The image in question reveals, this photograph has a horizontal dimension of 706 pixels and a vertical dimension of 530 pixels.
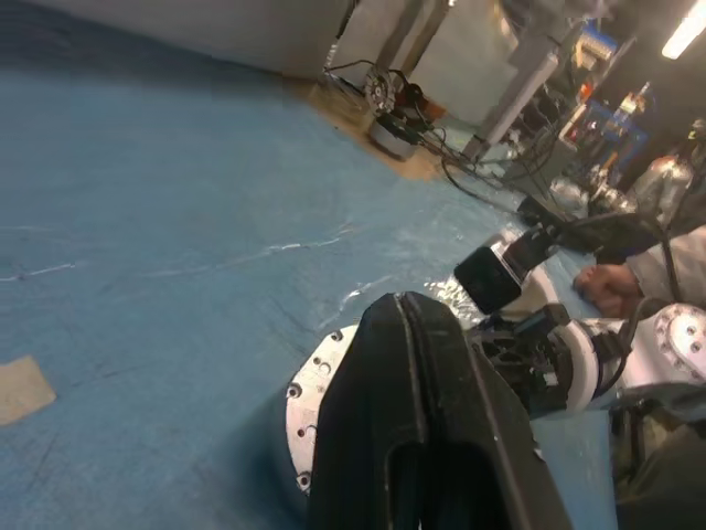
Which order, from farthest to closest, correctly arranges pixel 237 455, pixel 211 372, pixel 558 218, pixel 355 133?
pixel 355 133, pixel 558 218, pixel 211 372, pixel 237 455

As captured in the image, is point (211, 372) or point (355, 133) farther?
point (355, 133)

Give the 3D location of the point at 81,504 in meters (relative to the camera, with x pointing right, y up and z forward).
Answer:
(-0.095, -0.082, 0.148)

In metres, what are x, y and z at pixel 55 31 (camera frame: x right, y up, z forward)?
(-0.333, 0.263, 0.477)

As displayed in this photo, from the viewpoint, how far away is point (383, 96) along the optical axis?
2.594 ft

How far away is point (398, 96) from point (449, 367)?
997 millimetres

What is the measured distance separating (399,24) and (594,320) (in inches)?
42.46

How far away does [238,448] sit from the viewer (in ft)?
0.631

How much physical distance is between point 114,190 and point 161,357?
5.92 inches

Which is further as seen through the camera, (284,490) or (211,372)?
(211,372)

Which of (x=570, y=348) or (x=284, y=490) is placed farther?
(x=570, y=348)

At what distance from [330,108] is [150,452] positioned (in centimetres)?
73.4

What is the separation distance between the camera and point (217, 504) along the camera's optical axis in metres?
0.170

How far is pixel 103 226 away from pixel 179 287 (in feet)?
0.213

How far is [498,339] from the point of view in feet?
0.809

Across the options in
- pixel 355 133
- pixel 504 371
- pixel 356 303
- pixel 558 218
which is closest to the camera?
pixel 504 371

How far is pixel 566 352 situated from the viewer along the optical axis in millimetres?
253

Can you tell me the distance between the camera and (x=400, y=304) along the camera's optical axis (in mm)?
89

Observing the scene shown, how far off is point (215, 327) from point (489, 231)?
0.515m

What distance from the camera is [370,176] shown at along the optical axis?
0.599m

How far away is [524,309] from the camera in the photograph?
0.939 ft

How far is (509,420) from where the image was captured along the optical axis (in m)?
0.062

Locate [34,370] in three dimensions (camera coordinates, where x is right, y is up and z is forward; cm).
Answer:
(-13.2, -4.3, 17.6)
